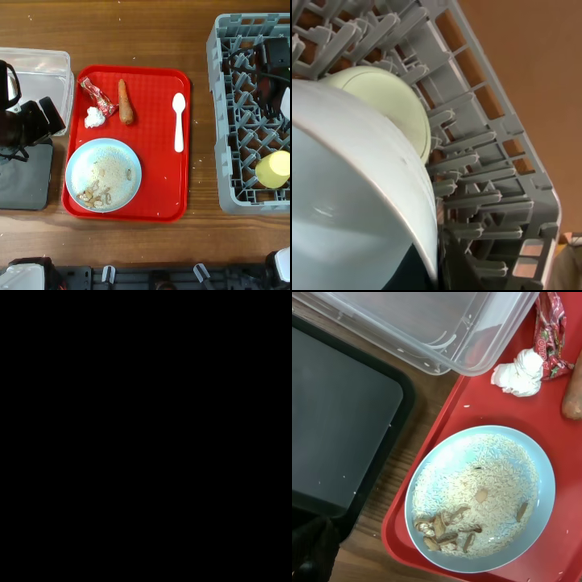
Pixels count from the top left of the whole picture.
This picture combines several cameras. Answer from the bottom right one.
1. How much approach distance remains between the fingertips and the tub at (x=462, y=332) (centimetres)?
22.2 cm
2. Which horizontal and vertical shift centers the end effector on the tub at (x=462, y=332) (centimetres)?
Right: 0.0 cm / up: 5.1 cm
